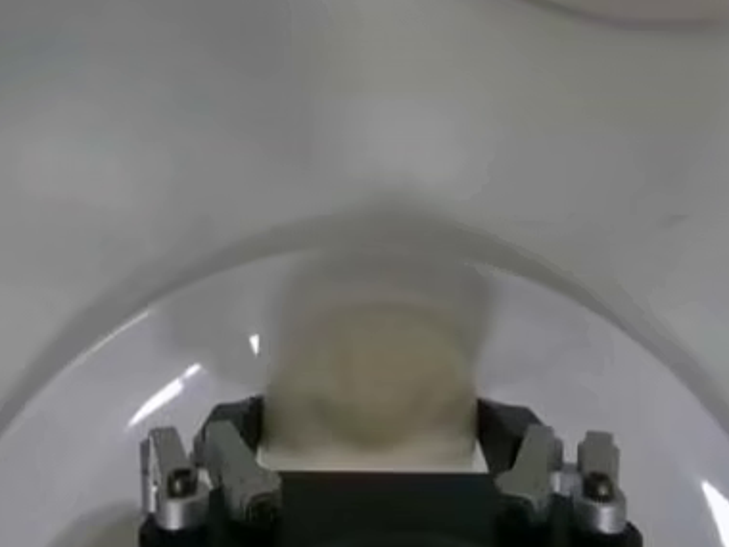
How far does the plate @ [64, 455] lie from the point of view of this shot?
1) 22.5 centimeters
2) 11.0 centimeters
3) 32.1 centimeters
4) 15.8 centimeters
1)
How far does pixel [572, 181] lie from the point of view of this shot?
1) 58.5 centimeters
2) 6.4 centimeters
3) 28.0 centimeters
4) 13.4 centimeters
3)
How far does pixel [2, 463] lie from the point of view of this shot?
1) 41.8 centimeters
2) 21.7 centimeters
2)
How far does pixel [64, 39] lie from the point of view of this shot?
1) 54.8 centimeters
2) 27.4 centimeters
2)
